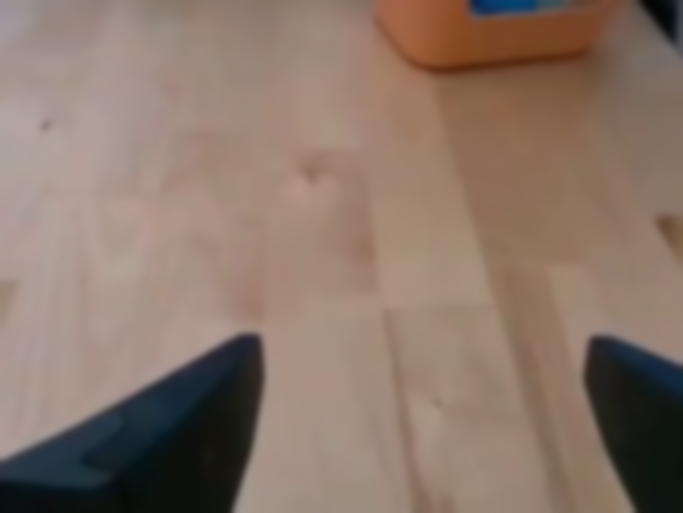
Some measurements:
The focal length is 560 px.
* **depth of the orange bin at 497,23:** 320 mm
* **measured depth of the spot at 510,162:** 290 mm
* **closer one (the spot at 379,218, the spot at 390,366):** the spot at 390,366
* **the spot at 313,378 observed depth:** 203 mm
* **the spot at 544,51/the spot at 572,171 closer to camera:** the spot at 572,171
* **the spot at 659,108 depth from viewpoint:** 334 mm
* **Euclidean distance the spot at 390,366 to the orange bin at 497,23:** 219 mm
